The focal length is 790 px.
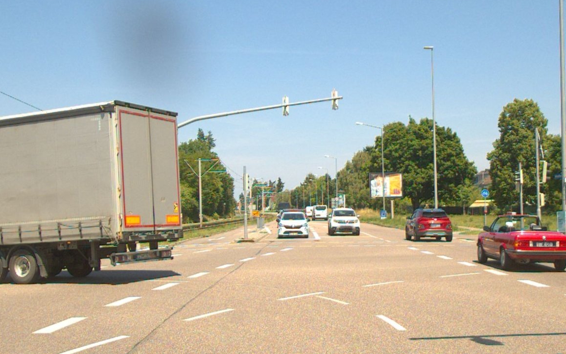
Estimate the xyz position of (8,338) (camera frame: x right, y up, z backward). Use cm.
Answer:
(-346, -193, -996)

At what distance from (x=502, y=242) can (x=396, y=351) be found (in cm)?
1272

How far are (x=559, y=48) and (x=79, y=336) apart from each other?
1148 inches

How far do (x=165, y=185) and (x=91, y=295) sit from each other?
385 cm

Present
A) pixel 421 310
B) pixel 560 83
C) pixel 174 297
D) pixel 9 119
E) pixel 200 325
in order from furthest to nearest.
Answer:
pixel 560 83 → pixel 9 119 → pixel 174 297 → pixel 421 310 → pixel 200 325

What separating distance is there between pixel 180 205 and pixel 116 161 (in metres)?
2.20

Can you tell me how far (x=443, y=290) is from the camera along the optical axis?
49.2ft

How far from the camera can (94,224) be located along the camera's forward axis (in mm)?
17439

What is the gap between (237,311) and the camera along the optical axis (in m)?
11.9

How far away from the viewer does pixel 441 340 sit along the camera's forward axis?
9.28m

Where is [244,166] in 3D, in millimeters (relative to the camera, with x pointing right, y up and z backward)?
(-1961, 513, -40084)

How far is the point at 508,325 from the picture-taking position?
34.5 feet

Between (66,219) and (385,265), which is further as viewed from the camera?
(385,265)

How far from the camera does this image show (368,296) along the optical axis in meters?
13.9

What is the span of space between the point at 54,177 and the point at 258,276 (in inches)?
202

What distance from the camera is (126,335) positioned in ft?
32.5

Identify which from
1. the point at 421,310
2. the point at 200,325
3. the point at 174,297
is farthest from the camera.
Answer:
the point at 174,297

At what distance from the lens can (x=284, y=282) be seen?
16951 millimetres

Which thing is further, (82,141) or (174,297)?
(82,141)

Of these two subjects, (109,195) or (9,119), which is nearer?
(109,195)

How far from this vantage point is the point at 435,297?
1372 centimetres

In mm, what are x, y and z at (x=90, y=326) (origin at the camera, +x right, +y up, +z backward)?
(-2603, -1930, -10670)

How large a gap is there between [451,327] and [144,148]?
9.52 m
